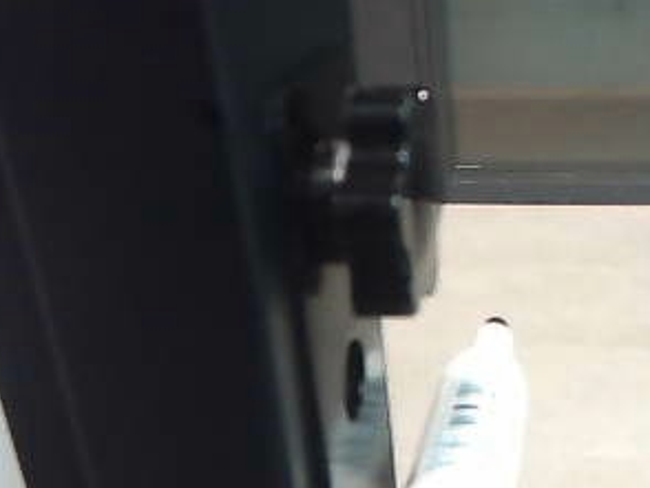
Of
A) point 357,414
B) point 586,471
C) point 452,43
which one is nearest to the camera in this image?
point 357,414

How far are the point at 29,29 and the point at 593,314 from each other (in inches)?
70.40

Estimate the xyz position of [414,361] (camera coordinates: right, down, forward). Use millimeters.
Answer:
(151, 200, 1708)

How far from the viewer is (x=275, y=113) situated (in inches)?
3.25

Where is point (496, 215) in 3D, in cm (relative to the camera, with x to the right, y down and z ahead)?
(38.0, -6.5, 221.6)

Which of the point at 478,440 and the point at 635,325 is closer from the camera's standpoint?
the point at 478,440

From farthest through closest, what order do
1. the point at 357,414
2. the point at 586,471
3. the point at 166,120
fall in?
the point at 586,471 → the point at 357,414 → the point at 166,120

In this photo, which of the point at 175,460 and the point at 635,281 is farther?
the point at 635,281

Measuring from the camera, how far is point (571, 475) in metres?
1.39

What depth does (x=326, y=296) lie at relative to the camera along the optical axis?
92 mm

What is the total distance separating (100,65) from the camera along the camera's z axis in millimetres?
76

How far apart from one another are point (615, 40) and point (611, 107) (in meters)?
0.14

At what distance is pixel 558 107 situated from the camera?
2131 mm

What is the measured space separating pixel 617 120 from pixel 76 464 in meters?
2.15

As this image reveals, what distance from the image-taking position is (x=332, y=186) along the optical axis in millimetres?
84

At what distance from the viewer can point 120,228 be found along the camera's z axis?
0.08m

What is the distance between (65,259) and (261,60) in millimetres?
23

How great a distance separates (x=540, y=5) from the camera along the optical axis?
80.42 inches

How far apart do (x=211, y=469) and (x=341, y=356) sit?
0.02 m

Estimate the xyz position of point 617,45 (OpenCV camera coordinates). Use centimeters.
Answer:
(60.9, -41.8, 204.6)

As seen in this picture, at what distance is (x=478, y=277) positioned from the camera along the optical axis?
6.450 ft

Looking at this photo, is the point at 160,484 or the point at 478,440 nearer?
the point at 160,484

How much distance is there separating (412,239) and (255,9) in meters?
0.02
